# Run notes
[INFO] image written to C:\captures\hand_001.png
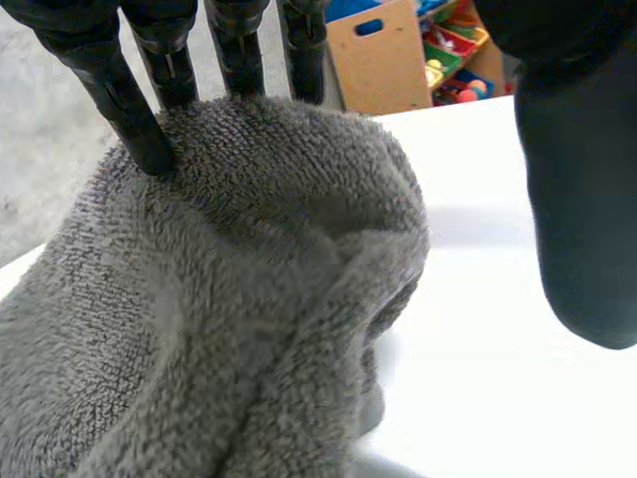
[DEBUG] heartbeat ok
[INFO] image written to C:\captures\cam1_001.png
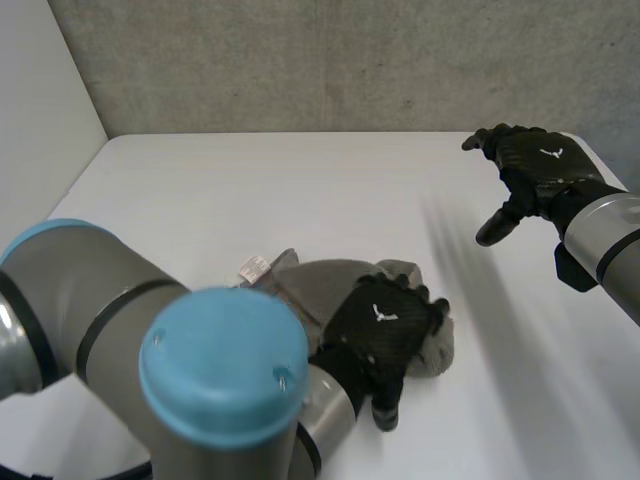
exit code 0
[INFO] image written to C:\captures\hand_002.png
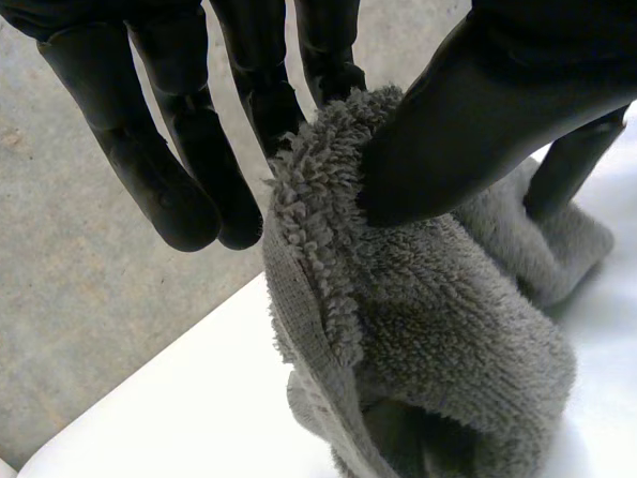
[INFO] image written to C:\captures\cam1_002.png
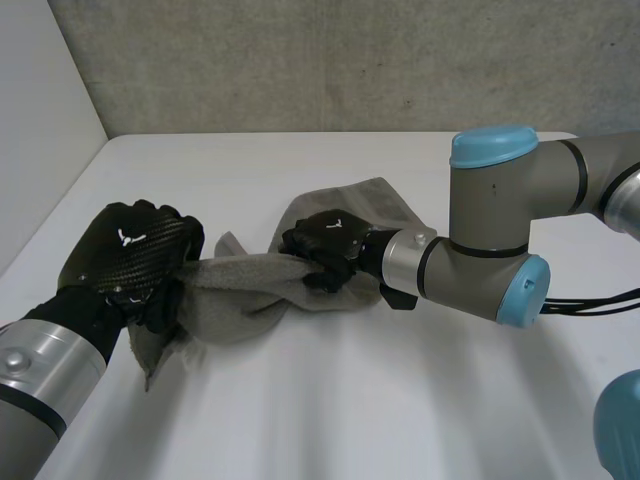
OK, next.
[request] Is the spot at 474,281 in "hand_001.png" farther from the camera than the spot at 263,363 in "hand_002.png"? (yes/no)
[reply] no
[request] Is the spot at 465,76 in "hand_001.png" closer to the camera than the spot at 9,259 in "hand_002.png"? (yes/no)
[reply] no
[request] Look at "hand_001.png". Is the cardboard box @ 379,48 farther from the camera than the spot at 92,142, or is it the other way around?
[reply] the cardboard box @ 379,48
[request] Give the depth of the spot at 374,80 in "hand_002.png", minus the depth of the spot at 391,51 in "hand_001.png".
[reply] -0.31 m
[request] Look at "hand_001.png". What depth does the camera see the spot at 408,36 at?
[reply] about 1.15 m
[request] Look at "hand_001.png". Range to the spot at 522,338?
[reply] about 0.30 m
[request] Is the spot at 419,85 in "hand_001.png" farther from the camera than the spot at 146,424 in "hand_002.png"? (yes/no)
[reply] yes
